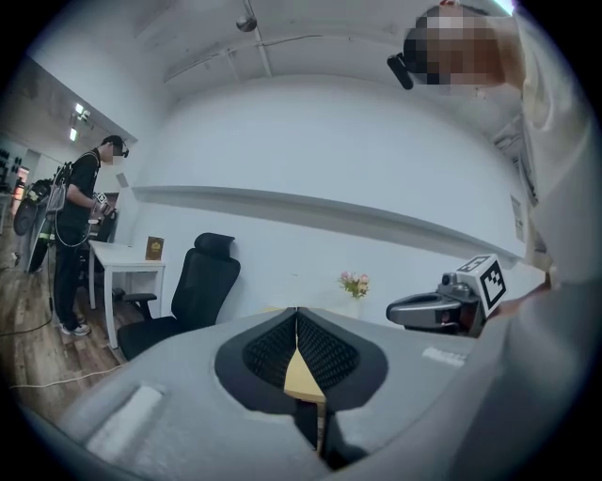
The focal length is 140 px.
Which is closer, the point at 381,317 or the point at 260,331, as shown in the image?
the point at 260,331

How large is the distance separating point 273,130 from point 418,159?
1.154 meters

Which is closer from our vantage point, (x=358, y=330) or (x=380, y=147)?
(x=358, y=330)

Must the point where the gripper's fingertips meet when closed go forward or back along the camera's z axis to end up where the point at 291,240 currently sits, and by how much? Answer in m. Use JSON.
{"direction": "forward", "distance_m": 0.881}

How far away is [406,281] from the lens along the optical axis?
0.873 m

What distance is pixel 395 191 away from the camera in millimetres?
802

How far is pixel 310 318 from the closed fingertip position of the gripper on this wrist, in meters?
0.027

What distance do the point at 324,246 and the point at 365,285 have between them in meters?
0.372

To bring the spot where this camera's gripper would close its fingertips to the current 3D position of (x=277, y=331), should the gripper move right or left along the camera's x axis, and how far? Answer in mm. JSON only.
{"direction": "left", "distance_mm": 22}

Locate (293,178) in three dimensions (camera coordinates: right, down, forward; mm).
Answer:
(-44, -393, 874)

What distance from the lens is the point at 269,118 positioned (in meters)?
0.982

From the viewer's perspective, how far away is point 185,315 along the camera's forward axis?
0.778m

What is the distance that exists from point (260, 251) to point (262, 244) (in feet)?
0.171

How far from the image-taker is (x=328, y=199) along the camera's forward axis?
84.0cm

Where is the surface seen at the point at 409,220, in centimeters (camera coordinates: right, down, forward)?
(74.8, -13.3, 83.2)

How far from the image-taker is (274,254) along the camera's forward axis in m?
0.990

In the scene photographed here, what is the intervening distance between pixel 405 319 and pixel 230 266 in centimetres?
95.3

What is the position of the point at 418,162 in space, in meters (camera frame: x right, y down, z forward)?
(0.885, -0.580, 0.812)

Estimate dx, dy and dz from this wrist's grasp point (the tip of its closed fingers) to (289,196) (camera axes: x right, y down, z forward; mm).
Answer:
(-84, -340, 812)

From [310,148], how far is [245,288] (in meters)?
1.113

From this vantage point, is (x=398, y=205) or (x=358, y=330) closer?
(x=358, y=330)

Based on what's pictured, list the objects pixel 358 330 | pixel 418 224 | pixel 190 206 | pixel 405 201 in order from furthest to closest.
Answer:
pixel 190 206 → pixel 418 224 → pixel 405 201 → pixel 358 330

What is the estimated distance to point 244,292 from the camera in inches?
38.38

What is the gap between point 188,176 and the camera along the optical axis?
0.985 m

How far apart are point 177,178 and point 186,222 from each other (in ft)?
1.367

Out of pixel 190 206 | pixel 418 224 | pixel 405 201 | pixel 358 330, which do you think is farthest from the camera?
pixel 190 206

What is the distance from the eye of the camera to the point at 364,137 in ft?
2.872
